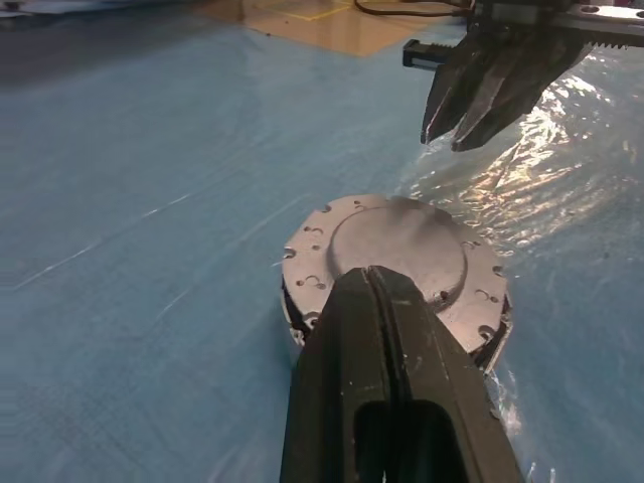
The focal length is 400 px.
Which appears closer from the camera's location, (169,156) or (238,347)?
(238,347)

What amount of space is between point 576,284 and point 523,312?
45 millimetres

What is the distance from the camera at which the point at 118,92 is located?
1.254 feet

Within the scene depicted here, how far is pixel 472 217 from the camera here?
260 mm

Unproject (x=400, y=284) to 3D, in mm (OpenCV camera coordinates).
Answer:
(16, 8, 82)

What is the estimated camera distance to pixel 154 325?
0.601ft

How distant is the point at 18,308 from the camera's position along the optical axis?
18.7 cm

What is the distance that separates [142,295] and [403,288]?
0.159m

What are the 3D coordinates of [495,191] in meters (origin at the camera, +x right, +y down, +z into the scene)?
(0.122, -0.039, 0.284)

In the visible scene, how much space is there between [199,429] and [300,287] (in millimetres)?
67

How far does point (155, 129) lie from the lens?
1.074 ft

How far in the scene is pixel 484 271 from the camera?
0.503 feet

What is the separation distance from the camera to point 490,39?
18.8 centimetres

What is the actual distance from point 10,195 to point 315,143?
0.701ft

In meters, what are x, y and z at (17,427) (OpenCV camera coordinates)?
(-0.116, 0.068, 0.147)

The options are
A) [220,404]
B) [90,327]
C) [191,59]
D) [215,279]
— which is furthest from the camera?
[191,59]

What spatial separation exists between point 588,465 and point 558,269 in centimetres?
11.4

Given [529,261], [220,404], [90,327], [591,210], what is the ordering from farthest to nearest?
[591,210] → [529,261] → [90,327] → [220,404]

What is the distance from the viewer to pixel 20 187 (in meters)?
0.259

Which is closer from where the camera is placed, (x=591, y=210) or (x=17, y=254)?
(x=17, y=254)

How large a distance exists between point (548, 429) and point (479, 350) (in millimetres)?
61

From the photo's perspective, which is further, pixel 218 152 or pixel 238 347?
pixel 218 152

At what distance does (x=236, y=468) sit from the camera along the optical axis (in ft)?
0.461
